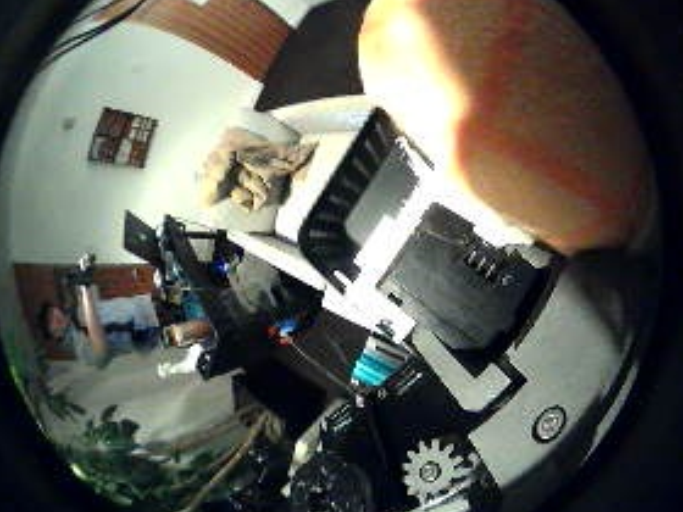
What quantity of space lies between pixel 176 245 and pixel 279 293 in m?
0.65

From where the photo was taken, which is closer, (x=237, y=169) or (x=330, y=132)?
(x=237, y=169)

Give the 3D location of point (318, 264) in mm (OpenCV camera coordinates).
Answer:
(-41, 15, 324)

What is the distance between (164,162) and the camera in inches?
48.47

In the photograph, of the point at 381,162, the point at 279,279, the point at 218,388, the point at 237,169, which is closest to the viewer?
the point at 381,162

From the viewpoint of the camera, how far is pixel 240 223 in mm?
839

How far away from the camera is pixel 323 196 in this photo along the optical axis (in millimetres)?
307

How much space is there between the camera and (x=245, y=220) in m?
0.85

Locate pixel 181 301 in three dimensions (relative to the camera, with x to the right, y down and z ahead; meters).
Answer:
(-0.827, 0.254, 0.739)

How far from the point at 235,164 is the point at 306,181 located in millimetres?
357

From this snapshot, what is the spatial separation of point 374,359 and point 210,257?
2.43m

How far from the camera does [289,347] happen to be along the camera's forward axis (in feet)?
4.59

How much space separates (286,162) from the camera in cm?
82.7

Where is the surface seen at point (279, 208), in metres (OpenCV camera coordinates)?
(-0.345, -0.265, 0.965)

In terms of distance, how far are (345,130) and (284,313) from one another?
95.2 cm

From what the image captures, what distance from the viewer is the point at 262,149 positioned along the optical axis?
745 millimetres

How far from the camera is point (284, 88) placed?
1.56m

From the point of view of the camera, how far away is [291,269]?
73.7 cm

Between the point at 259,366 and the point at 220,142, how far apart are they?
1632 mm

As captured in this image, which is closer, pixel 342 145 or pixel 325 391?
pixel 342 145

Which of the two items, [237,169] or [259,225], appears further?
[259,225]

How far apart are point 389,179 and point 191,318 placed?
0.98m

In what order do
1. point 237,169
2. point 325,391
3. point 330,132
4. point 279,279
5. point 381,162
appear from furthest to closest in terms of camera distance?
1. point 325,391
2. point 279,279
3. point 330,132
4. point 237,169
5. point 381,162
